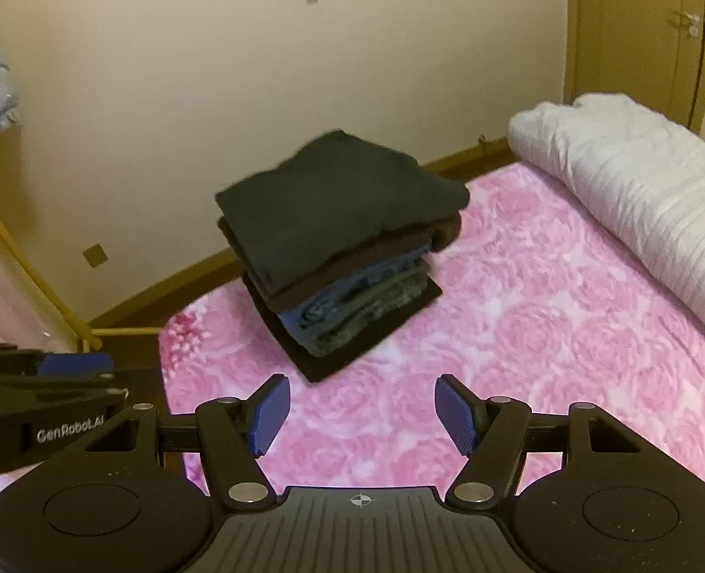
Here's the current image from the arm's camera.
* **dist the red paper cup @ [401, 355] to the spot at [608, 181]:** can't see any red paper cup
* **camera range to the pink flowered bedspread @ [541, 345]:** 54.0 cm
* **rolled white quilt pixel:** [670, 232]
